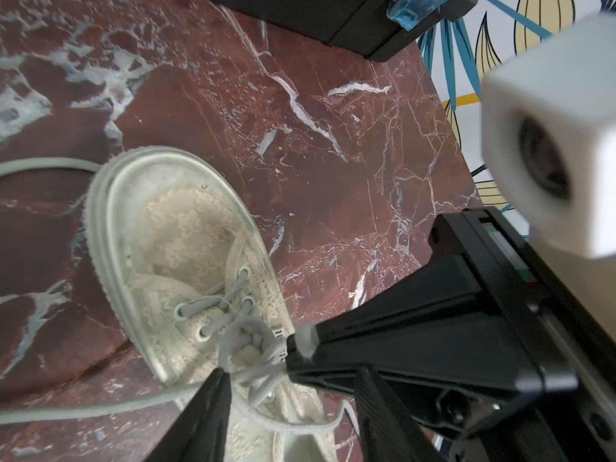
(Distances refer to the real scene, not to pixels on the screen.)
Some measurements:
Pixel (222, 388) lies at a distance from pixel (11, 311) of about fourteen centimetres.
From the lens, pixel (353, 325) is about ten centimetres away.
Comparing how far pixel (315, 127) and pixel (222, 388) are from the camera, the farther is pixel (315, 127).
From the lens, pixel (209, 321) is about fourteen centimetres away.
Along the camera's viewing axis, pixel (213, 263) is sixteen centimetres out.
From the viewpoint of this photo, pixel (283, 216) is twenty-four centimetres away.
